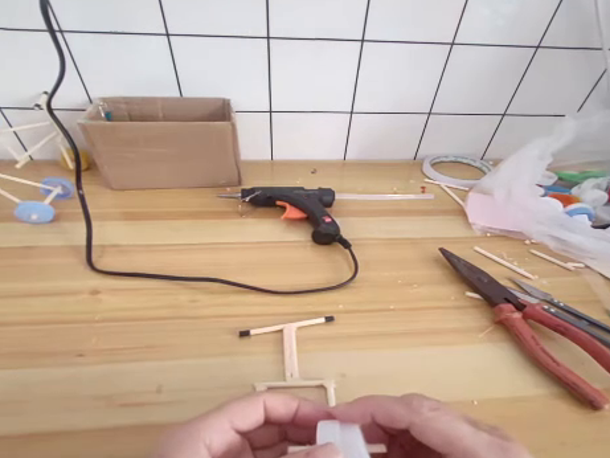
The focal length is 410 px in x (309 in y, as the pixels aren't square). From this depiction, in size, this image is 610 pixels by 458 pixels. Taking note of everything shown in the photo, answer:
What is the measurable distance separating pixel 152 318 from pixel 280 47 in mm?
381

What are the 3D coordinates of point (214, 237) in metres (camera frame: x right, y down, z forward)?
(-0.090, 0.012, 0.417)

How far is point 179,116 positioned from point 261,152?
117 millimetres

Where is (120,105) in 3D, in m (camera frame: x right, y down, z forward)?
(-0.202, -0.179, 0.478)

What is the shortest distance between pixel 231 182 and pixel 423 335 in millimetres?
310

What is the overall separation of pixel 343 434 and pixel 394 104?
473 millimetres

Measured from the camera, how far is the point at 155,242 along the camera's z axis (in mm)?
409

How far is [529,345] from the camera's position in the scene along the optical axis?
0.292 metres

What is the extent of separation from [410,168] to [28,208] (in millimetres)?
437

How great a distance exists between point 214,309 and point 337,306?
0.328ft

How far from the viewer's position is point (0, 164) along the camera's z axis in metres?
0.521

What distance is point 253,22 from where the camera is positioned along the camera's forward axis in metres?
0.433

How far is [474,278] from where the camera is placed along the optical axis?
35.2 cm

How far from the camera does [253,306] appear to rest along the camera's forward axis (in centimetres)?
33.3

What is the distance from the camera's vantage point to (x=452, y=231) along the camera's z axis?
0.432 m

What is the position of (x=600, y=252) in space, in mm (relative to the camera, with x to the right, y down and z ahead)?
(278, 29, 377)

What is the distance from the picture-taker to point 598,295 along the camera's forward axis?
0.352 metres

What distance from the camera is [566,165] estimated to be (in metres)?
0.530
